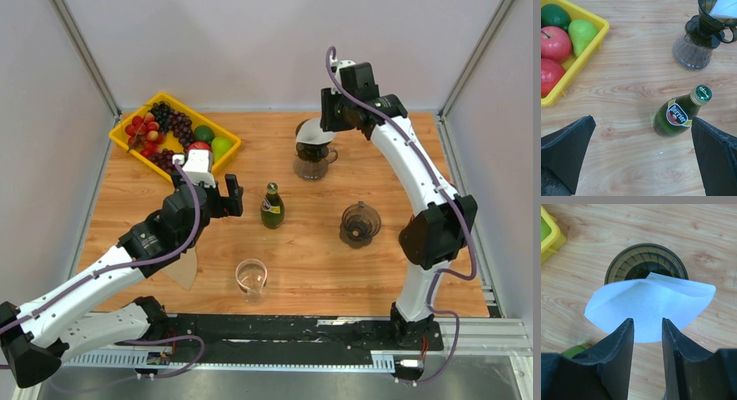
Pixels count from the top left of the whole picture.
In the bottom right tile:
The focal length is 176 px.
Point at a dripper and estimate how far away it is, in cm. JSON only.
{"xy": [646, 259], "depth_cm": 22.7}
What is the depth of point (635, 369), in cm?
39.6
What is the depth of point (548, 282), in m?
0.417
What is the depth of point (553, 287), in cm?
41.6
